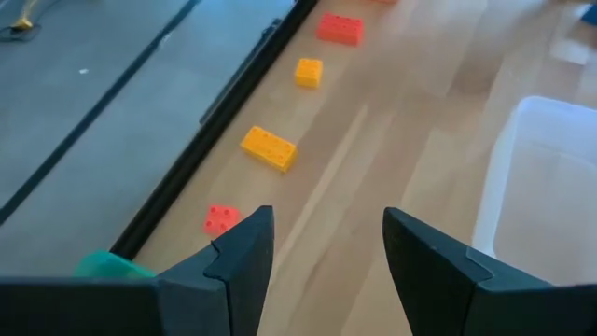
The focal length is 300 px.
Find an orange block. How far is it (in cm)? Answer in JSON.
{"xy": [340, 29], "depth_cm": 44.9}
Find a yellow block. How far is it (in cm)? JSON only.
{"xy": [266, 146], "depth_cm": 37.4}
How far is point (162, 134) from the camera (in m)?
1.407
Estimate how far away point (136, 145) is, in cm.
139.7
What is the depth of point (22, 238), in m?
1.248
